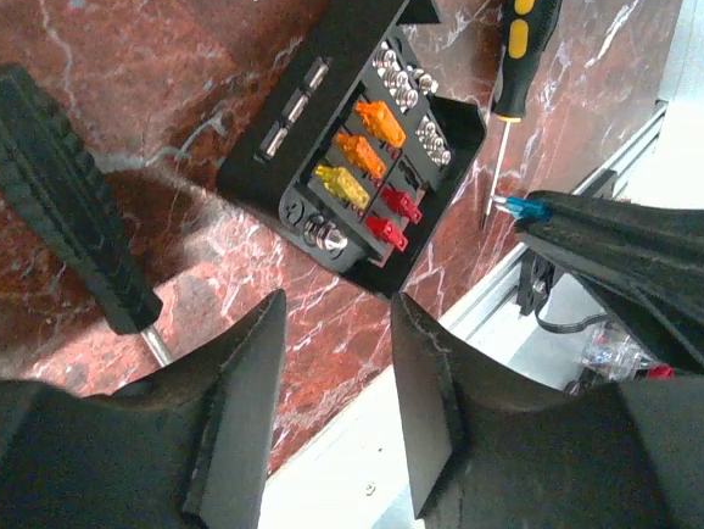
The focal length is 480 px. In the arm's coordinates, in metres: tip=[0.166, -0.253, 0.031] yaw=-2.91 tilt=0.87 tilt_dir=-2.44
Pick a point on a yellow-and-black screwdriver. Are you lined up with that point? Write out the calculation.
Yellow-and-black screwdriver: at (531, 10)
Spot straight below the gripper: (247, 252)
Error right in the picture ≈ 0.168 m
Error up in the picture ≈ 0.071 m
Picture right, in the arm's axes = (cos(yaw), sin(yaw)) = (cos(-2.91), sin(-2.91)) = (-0.973, -0.230)
Picture up, in the arm's axes = (-sin(yaw), cos(yaw)) = (0.230, -0.973)
Move = error right × picture right + error up × picture up = 0.168 × (-0.973, -0.230) + 0.071 × (0.230, -0.973) = (-0.147, -0.108) m
Goal = tip + move = (0.166, -0.253) + (-0.147, -0.108) = (0.019, -0.361) m
Length of the move = √((-0.147)² + (-0.108)²) = 0.182 m
Lined up (within 0.02 m)? 0.182 ≥ 0.02, so no
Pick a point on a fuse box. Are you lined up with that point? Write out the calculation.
Fuse box: at (353, 157)
Spot straight below the gripper: (247, 252)
Error right in the picture ≈ 0.027 m
Error up in the picture ≈ 0.036 m
Picture right, in the arm's axes = (cos(yaw), sin(yaw)) = (cos(-2.91), sin(-2.91)) = (-0.973, -0.230)
Picture up, in the arm's axes = (-sin(yaw), cos(yaw)) = (0.230, -0.973)
Move = error right × picture right + error up × picture up = 0.027 × (-0.973, -0.230) + 0.036 × (0.230, -0.973) = (-0.018, -0.041) m
Goal = tip + move = (0.166, -0.253) + (-0.018, -0.041) = (0.148, -0.294) m
Length of the move = √((-0.018)² + (-0.041)²) = 0.045 m
Lined up (within 0.02 m)? 0.045 ≥ 0.02, so no
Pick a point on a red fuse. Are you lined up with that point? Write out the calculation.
Red fuse: at (385, 230)
Spot straight below the gripper: (247, 252)
Error right in the picture ≈ 0.038 m
Error up in the picture ≈ 0.005 m
Picture right, in the arm's axes = (cos(yaw), sin(yaw)) = (cos(-2.91), sin(-2.91)) = (-0.973, -0.230)
Picture up, in the arm's axes = (-sin(yaw), cos(yaw)) = (0.230, -0.973)
Move = error right × picture right + error up × picture up = 0.038 × (-0.973, -0.230) + 0.005 × (0.230, -0.973) = (-0.036, -0.014) m
Goal = tip + move = (0.166, -0.253) + (-0.036, -0.014) = (0.130, -0.267) m
Length of the move = √((-0.036)² + (-0.014)²) = 0.039 m
Lined up (within 0.02 m)? 0.039 ≥ 0.02, so no
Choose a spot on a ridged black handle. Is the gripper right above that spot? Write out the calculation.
Ridged black handle: at (44, 172)
Spot straight below the gripper: (247, 252)
Error right in the picture ≈ -0.058 m
Error up in the picture ≈ 0.053 m
Picture right, in the arm's axes = (cos(yaw), sin(yaw)) = (cos(-2.91), sin(-2.91)) = (-0.973, -0.230)
Picture up, in the arm's axes = (-sin(yaw), cos(yaw)) = (0.230, -0.973)
Move = error right × picture right + error up × picture up = -0.058 × (-0.973, -0.230) + 0.053 × (0.230, -0.973) = (0.069, -0.038) m
Goal = tip + move = (0.166, -0.253) + (0.069, -0.038) = (0.235, -0.291) m
Length of the move = √(0.069² + (-0.038)²) = 0.079 m
Lined up (within 0.02 m)? 0.079 ≥ 0.02, so no
